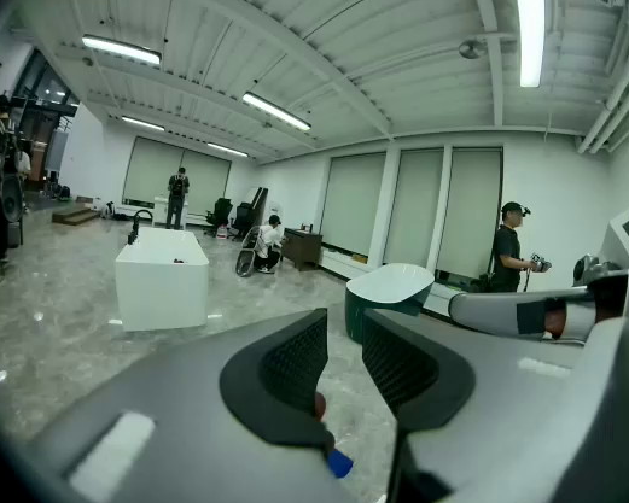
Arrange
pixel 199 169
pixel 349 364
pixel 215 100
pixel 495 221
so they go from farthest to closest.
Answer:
1. pixel 199 169
2. pixel 215 100
3. pixel 495 221
4. pixel 349 364

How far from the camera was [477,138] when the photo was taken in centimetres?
158.6

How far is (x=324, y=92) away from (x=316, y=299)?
2.904 meters

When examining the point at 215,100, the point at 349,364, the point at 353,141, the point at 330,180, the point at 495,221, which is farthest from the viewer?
the point at 330,180

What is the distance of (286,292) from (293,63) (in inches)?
116.17

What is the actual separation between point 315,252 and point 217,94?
11.343ft

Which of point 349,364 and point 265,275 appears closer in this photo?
point 349,364

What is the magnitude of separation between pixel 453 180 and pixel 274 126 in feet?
11.001

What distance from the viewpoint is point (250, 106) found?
2.625 m

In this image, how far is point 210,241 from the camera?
14.590 feet

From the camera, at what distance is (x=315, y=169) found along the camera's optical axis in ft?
13.487

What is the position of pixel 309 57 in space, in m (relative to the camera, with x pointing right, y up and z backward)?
(-0.147, 1.958, -1.243)

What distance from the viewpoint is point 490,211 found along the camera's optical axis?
5.535 ft

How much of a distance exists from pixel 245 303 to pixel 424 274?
217.2cm

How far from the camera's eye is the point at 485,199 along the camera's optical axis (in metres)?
1.717

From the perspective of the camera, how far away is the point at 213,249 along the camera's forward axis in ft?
12.753

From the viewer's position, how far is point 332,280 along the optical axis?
133.29 inches

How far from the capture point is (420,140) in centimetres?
223.5

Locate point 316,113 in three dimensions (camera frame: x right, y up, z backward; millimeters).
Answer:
(-37, 2341, -2585)

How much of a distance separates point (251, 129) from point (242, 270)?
3.298 metres

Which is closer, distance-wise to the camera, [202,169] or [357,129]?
[357,129]

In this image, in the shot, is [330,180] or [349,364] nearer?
[349,364]

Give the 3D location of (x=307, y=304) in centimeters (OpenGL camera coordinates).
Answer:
(-9.9, -67.4, -231.4)
